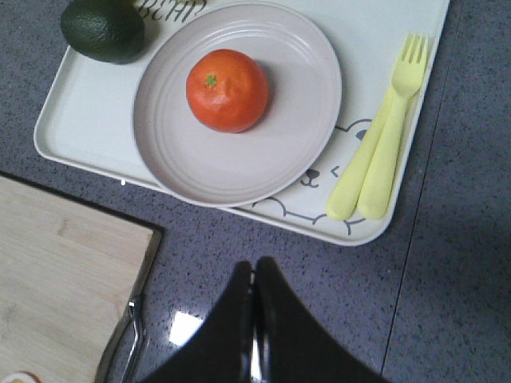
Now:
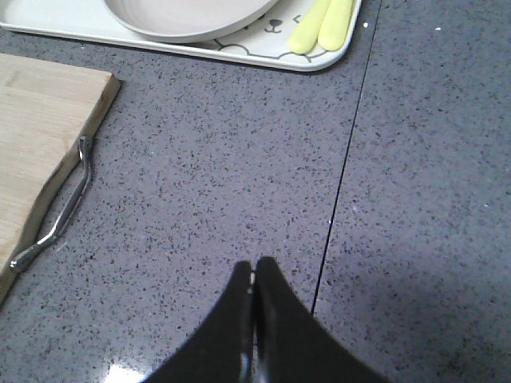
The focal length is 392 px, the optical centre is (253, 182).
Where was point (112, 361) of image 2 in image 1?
out of view
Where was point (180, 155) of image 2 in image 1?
hidden
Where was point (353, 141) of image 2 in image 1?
[394, 333]
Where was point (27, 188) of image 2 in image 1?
[89, 355]
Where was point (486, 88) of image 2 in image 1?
out of view
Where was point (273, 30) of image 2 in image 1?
[310, 184]
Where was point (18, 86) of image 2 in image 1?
[69, 235]
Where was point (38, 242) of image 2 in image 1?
out of view
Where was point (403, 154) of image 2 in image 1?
[445, 356]
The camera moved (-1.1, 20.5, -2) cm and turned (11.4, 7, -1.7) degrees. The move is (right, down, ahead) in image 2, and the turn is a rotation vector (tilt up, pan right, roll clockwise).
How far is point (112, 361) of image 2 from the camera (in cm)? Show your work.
In image 1: out of view, so can't triangulate
Depth: about 26.1 cm
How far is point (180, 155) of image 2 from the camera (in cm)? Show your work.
In image 1: hidden, so can't triangulate
Depth: about 32.0 cm
